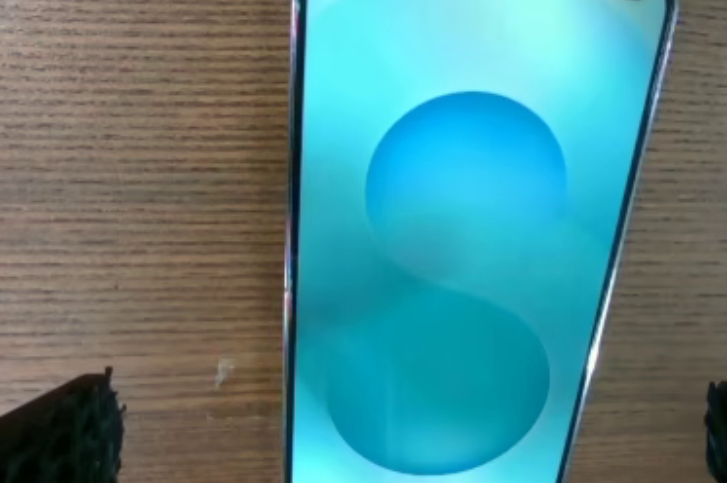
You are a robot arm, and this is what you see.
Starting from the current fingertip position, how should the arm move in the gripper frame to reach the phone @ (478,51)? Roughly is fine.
0 in to the right, 2 in up and 2 in forward in the gripper frame.

